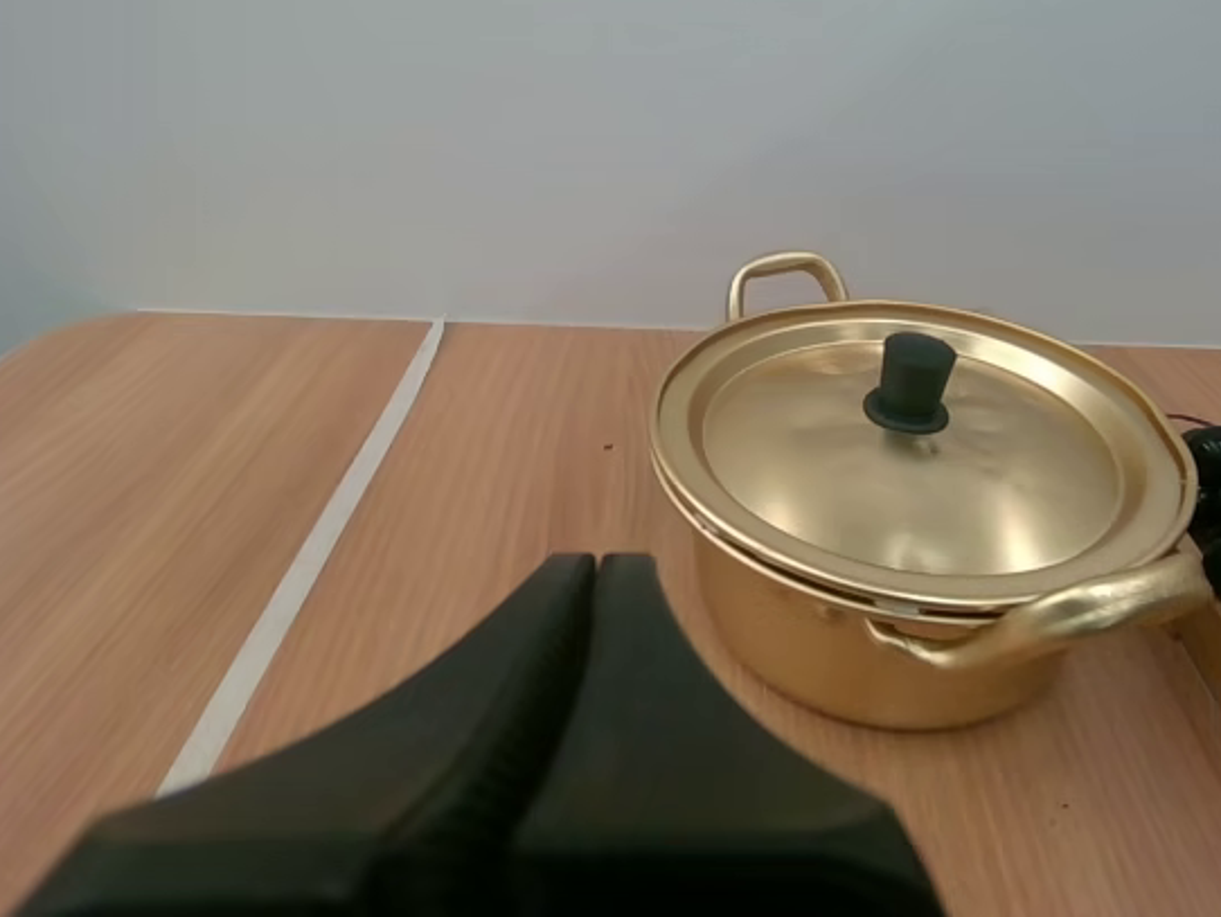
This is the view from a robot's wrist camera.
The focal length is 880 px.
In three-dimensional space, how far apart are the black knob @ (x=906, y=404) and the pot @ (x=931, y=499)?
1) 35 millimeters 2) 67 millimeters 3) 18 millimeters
1
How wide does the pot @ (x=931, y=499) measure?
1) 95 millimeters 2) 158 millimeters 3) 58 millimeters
2
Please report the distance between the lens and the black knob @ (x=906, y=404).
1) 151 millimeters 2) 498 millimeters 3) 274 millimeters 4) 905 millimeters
3
